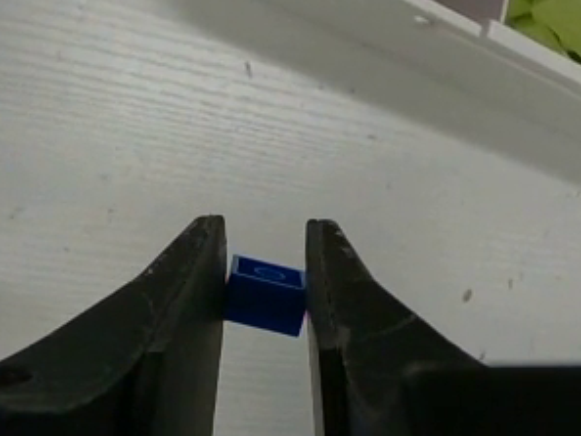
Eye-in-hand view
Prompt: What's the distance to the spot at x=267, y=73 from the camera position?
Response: ~0.270 metres.

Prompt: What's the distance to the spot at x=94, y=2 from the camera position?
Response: ~0.241 metres.

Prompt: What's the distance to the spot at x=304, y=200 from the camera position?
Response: ~0.279 metres.

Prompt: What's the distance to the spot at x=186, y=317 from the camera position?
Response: ~0.098 metres.

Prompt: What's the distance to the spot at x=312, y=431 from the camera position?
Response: ~0.282 metres.

